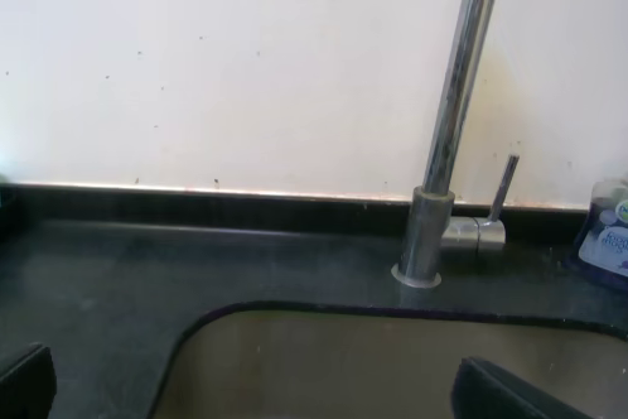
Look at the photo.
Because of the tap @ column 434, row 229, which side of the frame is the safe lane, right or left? Left.
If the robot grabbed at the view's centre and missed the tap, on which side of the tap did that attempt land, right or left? Left.
